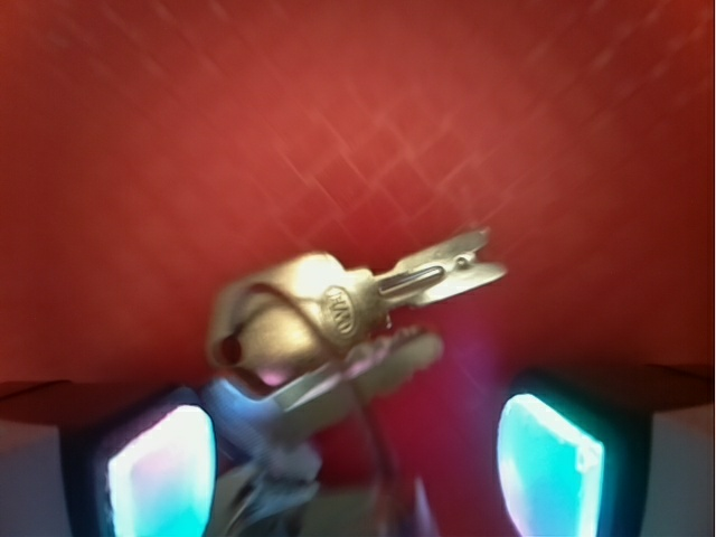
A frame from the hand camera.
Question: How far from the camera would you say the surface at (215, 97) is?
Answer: 7.3 centimetres.

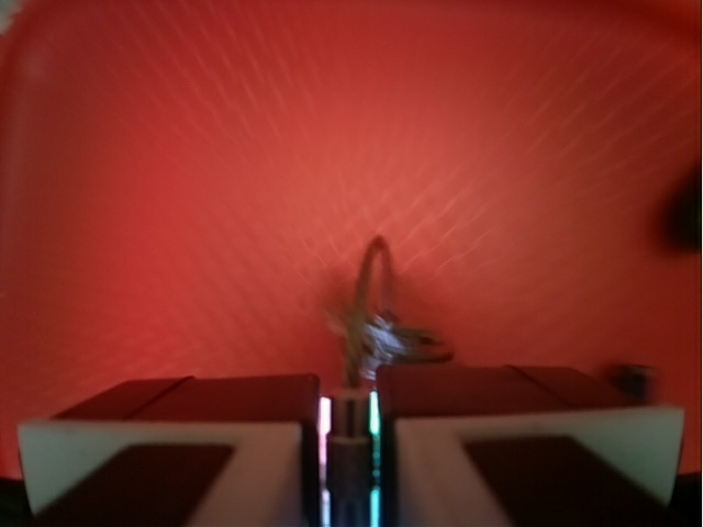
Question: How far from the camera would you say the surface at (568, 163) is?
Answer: 13.5 centimetres.

